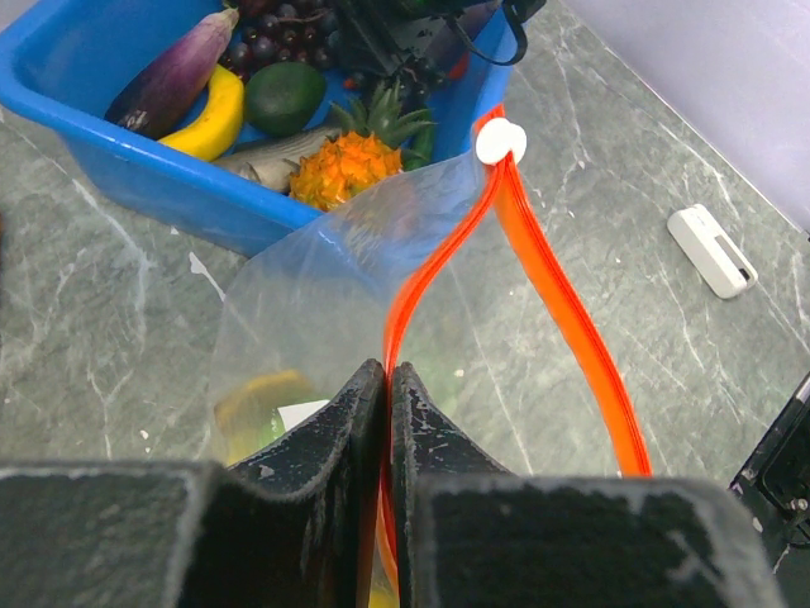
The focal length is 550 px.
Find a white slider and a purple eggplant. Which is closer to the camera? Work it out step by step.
White slider: pixel (722, 265), depth ≈ 55.7 cm
Purple eggplant: pixel (152, 104), depth ≈ 42.7 cm
Comparison: 42.7 < 55.7
Closer to the camera: purple eggplant
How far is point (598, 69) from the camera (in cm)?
69.1
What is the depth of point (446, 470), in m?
0.08
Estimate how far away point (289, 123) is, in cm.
47.2
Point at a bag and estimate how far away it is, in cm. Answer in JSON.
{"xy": [506, 335], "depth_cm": 48.2}
